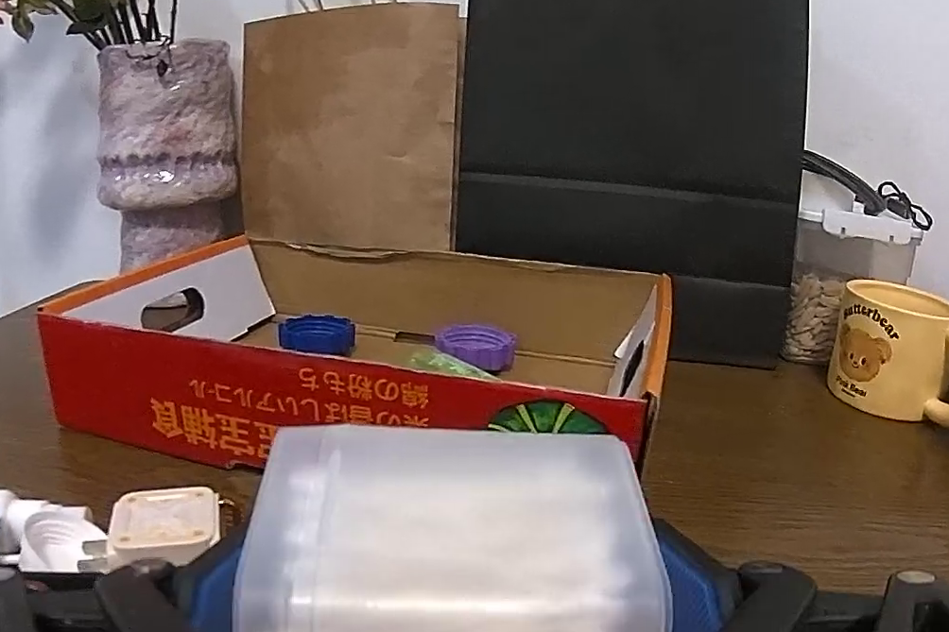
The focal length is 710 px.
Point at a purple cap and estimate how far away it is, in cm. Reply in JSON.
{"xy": [484, 344], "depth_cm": 46.8}
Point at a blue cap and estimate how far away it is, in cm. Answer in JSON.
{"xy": [321, 335], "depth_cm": 48.0}
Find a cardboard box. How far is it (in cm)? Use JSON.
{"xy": [211, 387], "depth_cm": 32.0}
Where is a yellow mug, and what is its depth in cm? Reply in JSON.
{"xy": [899, 344], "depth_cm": 40.2}
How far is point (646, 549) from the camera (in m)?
0.123
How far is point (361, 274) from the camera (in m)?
0.533
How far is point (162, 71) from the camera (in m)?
0.517
